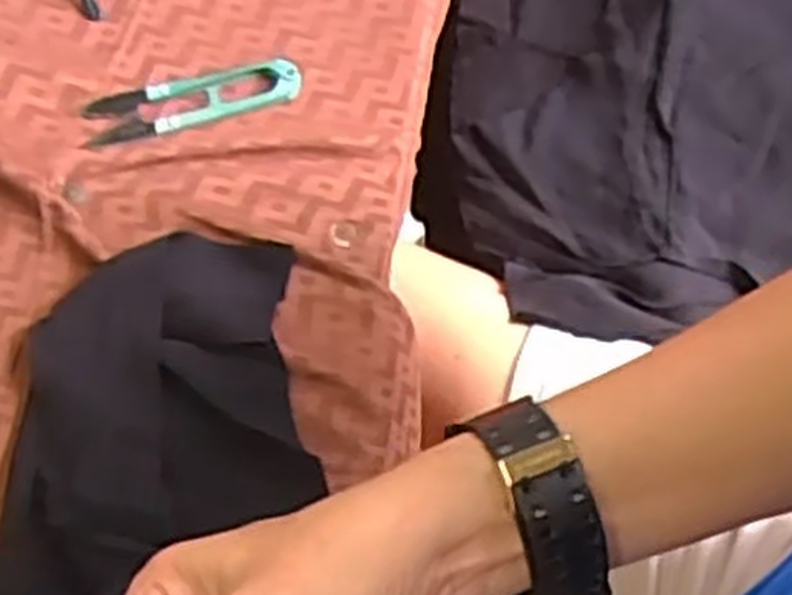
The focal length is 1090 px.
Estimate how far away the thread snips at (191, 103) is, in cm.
49.6
